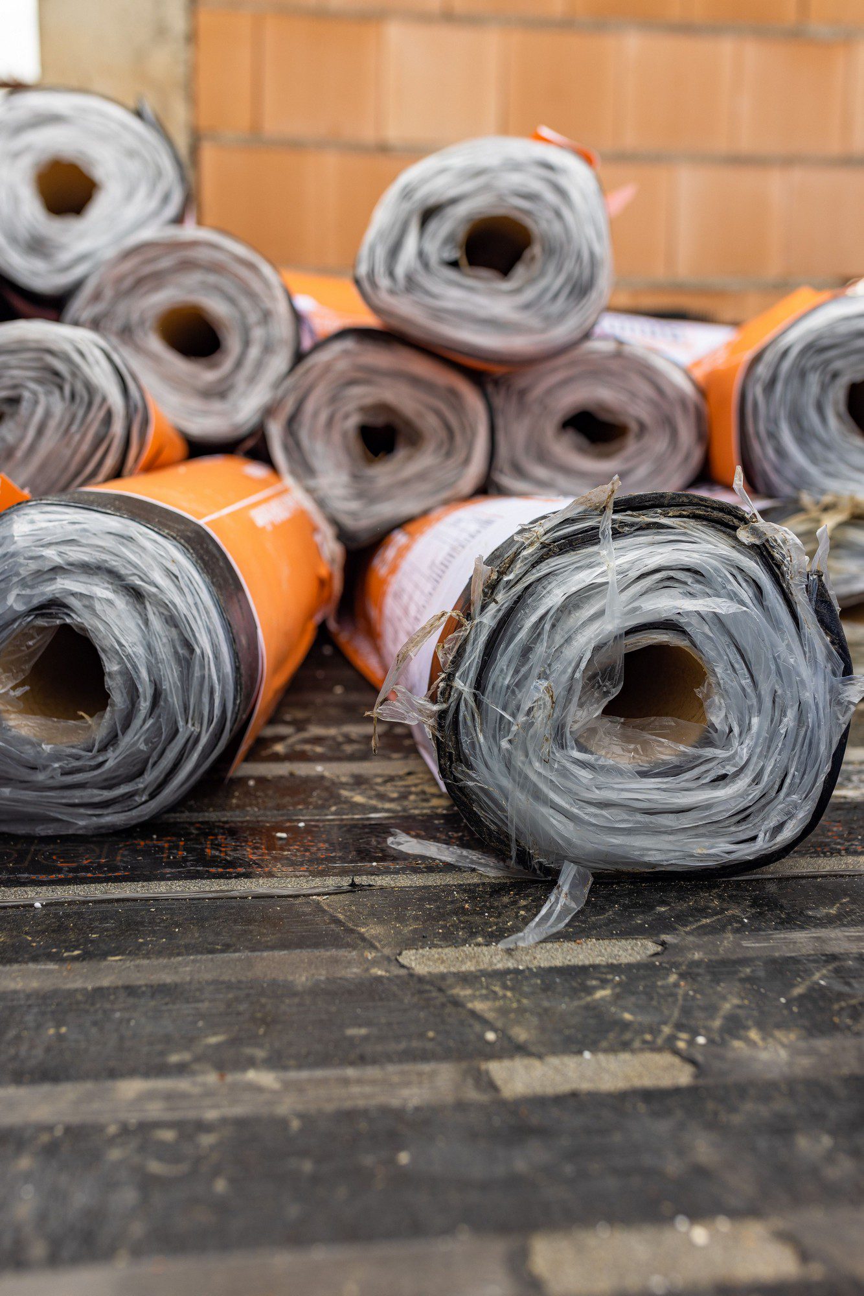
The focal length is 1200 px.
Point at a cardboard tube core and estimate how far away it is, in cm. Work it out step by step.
Position in the image: (660, 688)
Edge pixels: (603, 707), (706, 678)
Size in pixels = √((706 − 603)² + (707 − 678)²) = 107 px
True size ≈ 5.9 cm
Depth = focal length × true size ÷ size in pixels = 1200 × 5.9 ÷ 107 = 66.2 cm
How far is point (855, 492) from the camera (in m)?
0.944
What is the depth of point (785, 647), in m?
0.596
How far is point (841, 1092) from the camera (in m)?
0.489
